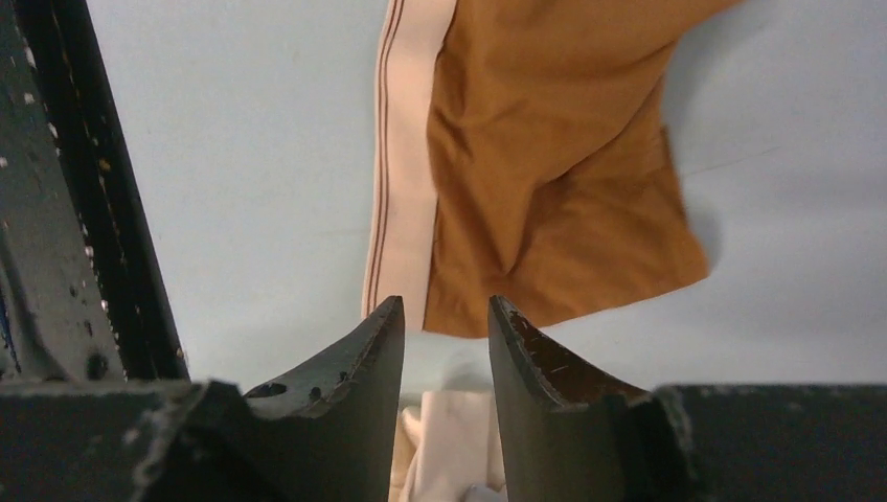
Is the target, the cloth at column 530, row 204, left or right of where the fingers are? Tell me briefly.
That's right.
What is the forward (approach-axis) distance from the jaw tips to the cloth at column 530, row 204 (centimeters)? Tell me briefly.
9.0cm ahead.
